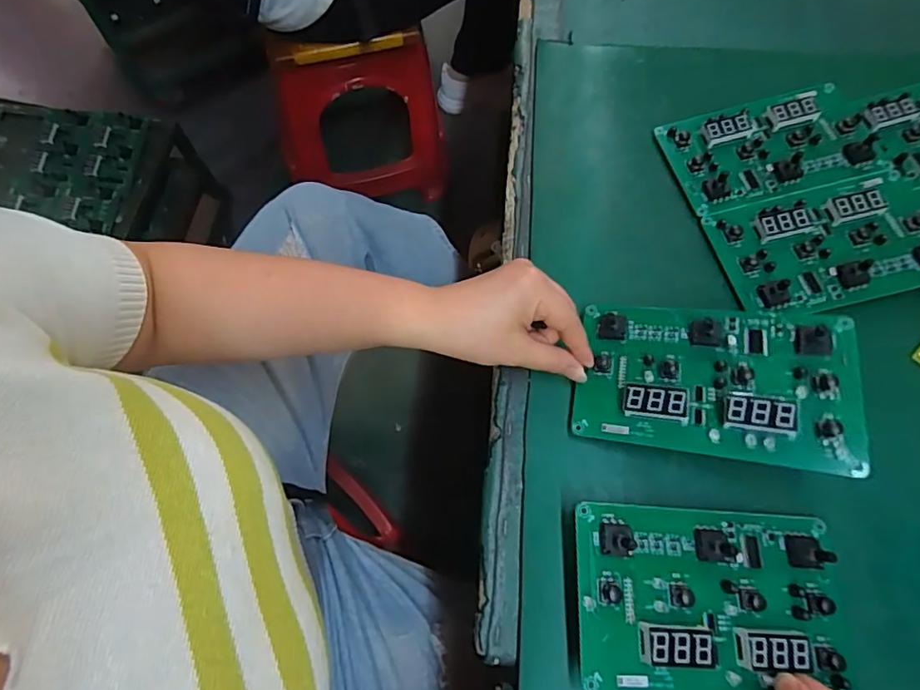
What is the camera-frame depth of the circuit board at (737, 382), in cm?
36.2
